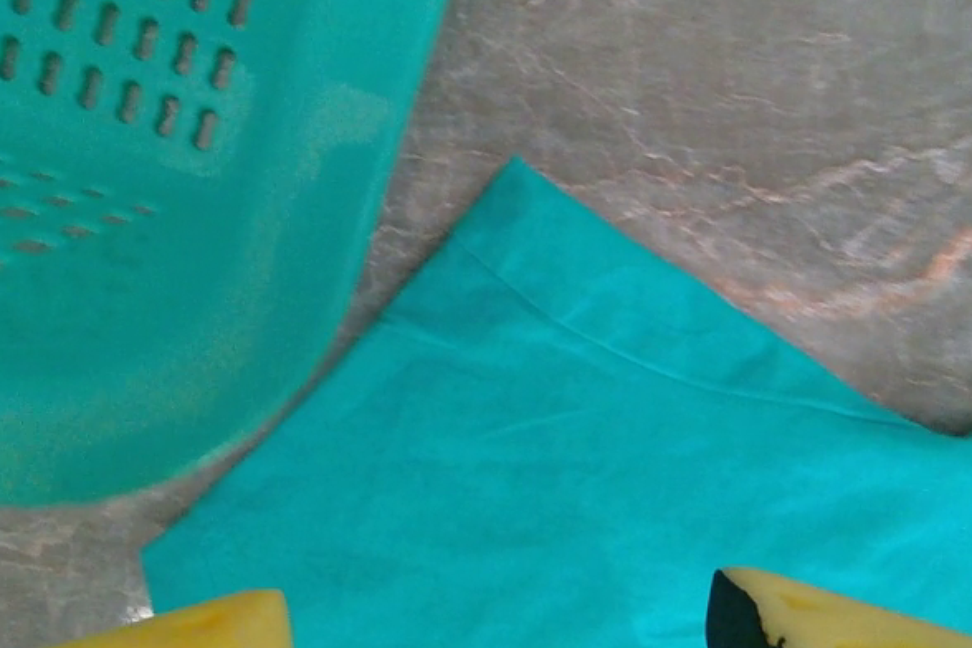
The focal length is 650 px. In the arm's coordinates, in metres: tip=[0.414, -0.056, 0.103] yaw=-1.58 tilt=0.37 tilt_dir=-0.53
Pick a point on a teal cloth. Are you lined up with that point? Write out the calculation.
Teal cloth: pixel (493, 518)
Spot straight below the gripper: (439, 451)
Error right in the picture ≈ 0.014 m
Error up in the picture ≈ -0.020 m
Picture right, in the arm's axes = (cos(yaw), sin(yaw)) = (cos(-1.58), sin(-1.58)) = (-0.009, -1.000)
Picture up, in the arm's axes = (-sin(yaw), cos(yaw)) = (1.000, -0.009)
Move = error right × picture right + error up × picture up = 0.014 × (-0.009, -1.000) + (-0.020) × (1.000, -0.009) = (-0.020, -0.014) m
New position = tip + move = (0.414, -0.056) + (-0.020, -0.014) = (0.394, -0.070) m
Length of the move = √((-0.020)² + (-0.014)²) = 0.024 m
Lined up (within 0.02 m)? 0.024 ≥ 0.02, so no
